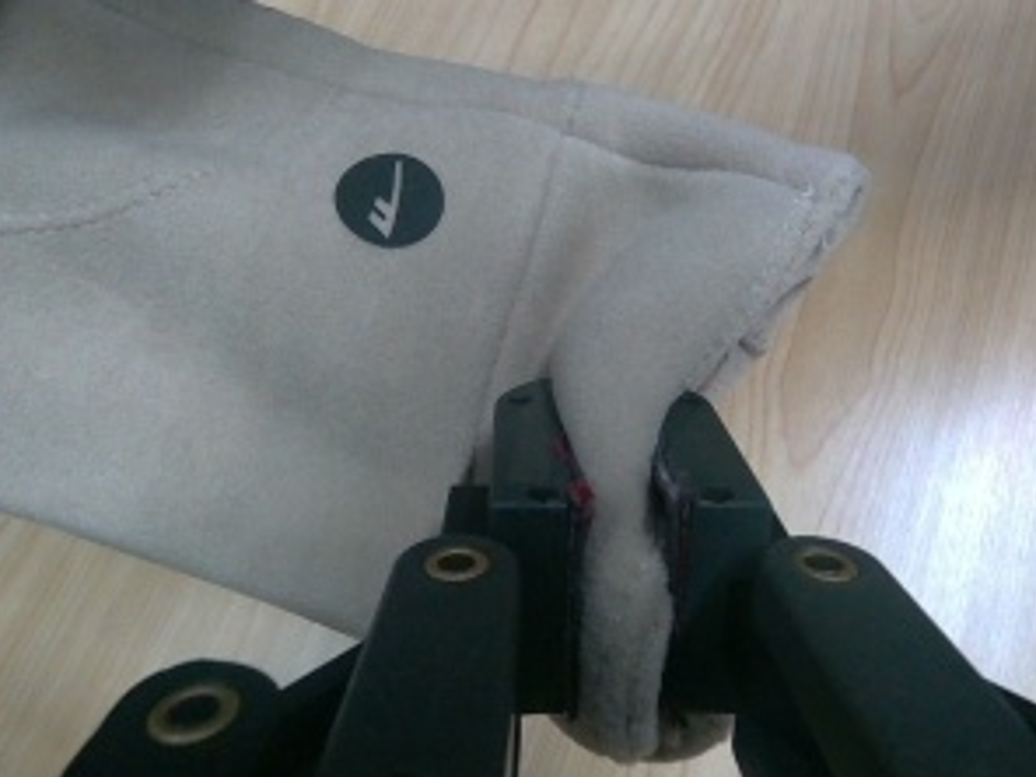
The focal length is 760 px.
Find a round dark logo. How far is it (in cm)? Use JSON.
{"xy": [386, 194], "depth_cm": 15.8}
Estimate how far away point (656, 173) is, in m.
0.162
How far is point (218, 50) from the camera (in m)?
0.170
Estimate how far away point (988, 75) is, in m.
0.232
